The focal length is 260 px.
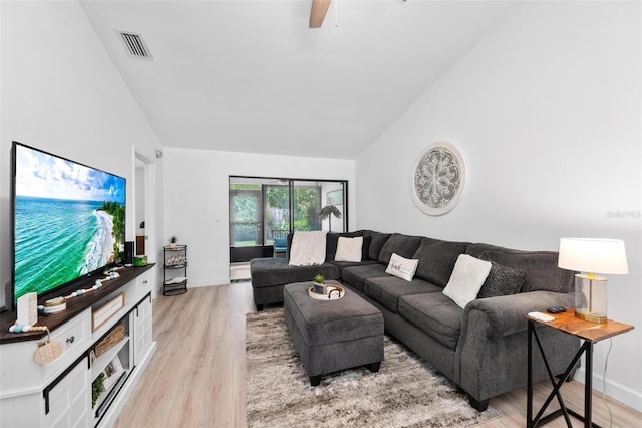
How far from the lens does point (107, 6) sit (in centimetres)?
205

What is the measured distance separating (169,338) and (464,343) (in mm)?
2704

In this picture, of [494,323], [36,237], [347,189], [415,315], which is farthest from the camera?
[347,189]

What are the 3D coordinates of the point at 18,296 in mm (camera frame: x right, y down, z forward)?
(-1360, 372, 1180)

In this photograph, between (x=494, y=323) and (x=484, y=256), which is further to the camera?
(x=484, y=256)

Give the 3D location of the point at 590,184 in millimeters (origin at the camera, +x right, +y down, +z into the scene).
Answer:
(2023, -222, 1971)

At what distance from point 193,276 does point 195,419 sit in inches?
127

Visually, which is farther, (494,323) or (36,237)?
(494,323)

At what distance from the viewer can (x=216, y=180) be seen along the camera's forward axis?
15.3 ft

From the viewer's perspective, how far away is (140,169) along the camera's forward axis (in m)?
4.64

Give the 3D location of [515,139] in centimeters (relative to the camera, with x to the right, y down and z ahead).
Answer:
(185, -71, 250)

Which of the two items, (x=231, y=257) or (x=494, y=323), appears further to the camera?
(x=231, y=257)

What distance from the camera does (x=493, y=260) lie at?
2332 millimetres

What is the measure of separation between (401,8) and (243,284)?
4.40 metres

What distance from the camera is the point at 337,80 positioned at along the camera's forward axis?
10.5 ft

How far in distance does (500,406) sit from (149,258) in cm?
430

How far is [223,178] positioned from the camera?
4695 millimetres

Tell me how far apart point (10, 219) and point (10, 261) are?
20cm

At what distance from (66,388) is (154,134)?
362 centimetres

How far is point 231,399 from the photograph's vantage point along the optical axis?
1.80 meters

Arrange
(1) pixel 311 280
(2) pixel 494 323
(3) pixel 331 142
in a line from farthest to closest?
1. (3) pixel 331 142
2. (1) pixel 311 280
3. (2) pixel 494 323

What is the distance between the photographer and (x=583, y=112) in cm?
201

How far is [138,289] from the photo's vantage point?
2119mm
